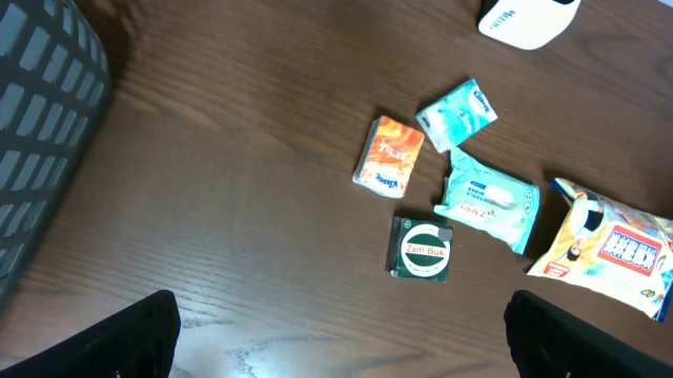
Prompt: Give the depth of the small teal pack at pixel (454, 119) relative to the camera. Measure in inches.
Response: 14.5 in

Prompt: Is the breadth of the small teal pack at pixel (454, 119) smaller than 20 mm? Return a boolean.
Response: False

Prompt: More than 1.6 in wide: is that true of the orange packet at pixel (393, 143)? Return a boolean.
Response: True

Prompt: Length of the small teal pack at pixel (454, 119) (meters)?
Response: 0.076 m

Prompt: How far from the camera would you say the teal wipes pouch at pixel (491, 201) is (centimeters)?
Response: 37.0 cm

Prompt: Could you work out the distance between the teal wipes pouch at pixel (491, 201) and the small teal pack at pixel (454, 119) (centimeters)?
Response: 9.8 cm

